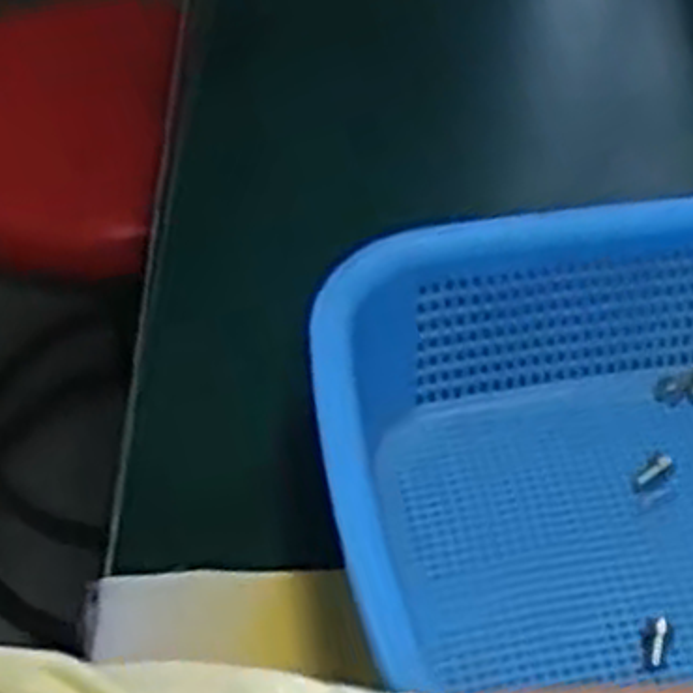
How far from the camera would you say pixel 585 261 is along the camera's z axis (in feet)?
1.604

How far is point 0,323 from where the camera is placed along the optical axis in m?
1.421

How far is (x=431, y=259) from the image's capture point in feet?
1.546

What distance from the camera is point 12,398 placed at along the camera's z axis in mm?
1464

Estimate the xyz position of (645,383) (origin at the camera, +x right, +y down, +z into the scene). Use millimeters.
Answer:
(109, 13, 515)

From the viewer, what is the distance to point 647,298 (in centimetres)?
50.3

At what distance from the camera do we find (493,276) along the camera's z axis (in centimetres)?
48.3

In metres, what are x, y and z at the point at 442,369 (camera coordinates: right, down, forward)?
(0.034, 0.008, 0.499)

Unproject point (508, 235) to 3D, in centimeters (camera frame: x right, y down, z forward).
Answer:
(5.4, -3.7, 47.5)

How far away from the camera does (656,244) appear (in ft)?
1.608

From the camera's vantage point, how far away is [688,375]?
1.685ft

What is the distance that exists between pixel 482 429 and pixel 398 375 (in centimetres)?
4.0

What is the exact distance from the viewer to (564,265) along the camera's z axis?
488mm
